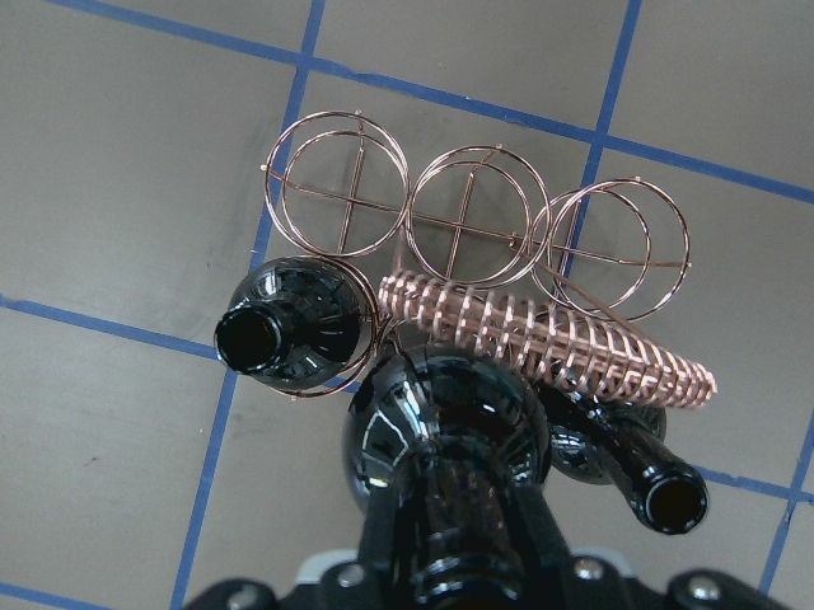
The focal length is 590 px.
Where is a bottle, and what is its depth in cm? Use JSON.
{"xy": [289, 331], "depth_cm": 22.0}
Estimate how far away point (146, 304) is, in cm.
46.8
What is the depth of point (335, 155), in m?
0.458
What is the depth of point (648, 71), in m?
0.457
